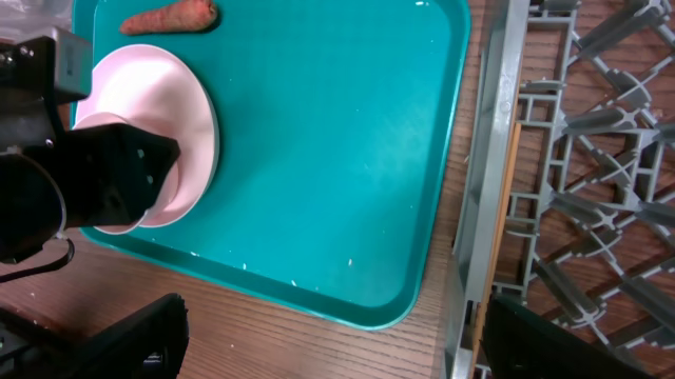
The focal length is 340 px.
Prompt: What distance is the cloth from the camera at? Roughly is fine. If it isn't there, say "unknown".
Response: unknown

